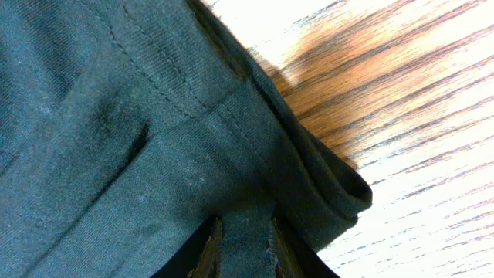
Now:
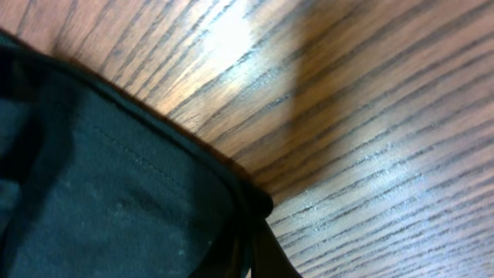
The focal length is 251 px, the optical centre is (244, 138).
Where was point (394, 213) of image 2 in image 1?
[473, 196]
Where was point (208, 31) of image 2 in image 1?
out of view
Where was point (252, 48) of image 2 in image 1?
out of view
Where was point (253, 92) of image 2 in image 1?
[350, 37]
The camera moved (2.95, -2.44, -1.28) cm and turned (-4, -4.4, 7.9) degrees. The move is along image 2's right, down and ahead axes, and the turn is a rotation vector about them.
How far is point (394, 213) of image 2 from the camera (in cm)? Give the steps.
Same point in image 1: (473, 196)
Lens distortion: small
Without the rotation = (473, 196) rotated by (4, 4.4, -7.9) degrees = (514, 146)
Shift in x = 514 - 394 = 120 px
Pixels from centre = 514 - 244 = 270 px
Depth = (focal length * move right - pixels from centre * move ahead) / shift = (251 * 2.95 - 270 * (-1.28)) / 120 = (740.45 - (-345.6)) / 120 = 1086.05 / 120 = 9.1 cm
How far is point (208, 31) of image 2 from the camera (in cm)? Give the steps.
Same point in image 1: out of view, so can't triangulate
Depth: about 7.7 cm
